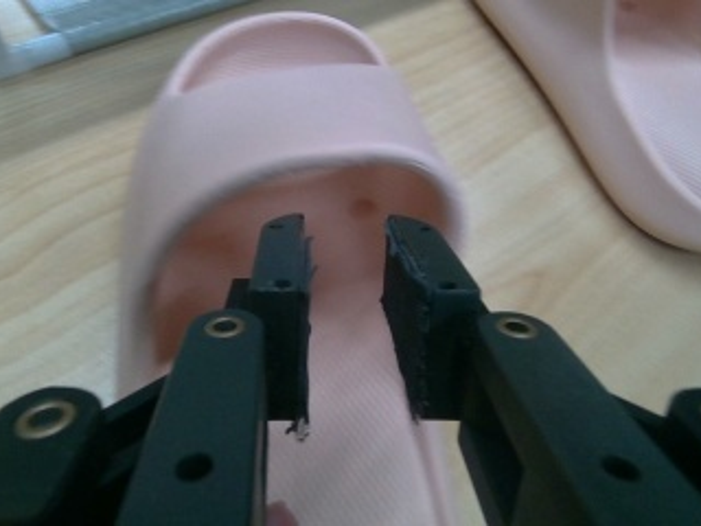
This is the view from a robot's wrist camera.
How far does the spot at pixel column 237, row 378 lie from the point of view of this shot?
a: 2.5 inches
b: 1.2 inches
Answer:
a
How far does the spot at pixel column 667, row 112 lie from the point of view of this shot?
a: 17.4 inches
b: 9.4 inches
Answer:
b
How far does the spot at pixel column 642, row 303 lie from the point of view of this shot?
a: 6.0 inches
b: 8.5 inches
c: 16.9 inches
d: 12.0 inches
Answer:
b
